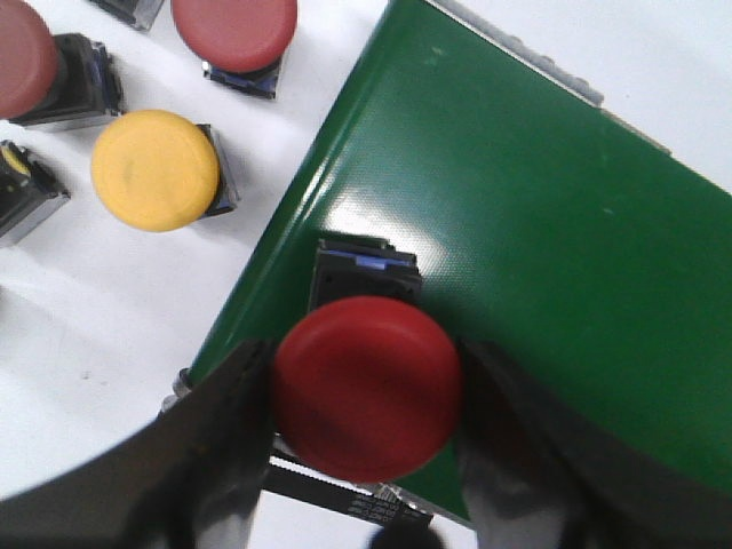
Q1. Tell me the depth offset from the spot at x=336, y=329 to the spot at x=463, y=175. I need it in centimeters. Roughly is fine. Return JSON.
A1. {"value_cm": 8}

Q2. How far from the camera would you say the spot at x=605, y=308 is, in centimeters? Roughly is fine. Return JSON.
A2. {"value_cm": 20}

Q3. Which sits further from the lens, the spot at x=94, y=327 or the spot at x=398, y=32? Return JSON.
A3. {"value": "spot at x=94, y=327"}

Q4. What depth would a depth sensor at the camera report for the spot at x=220, y=237, in centimeters? Roughly is fine. Return JSON.
A4. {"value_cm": 25}

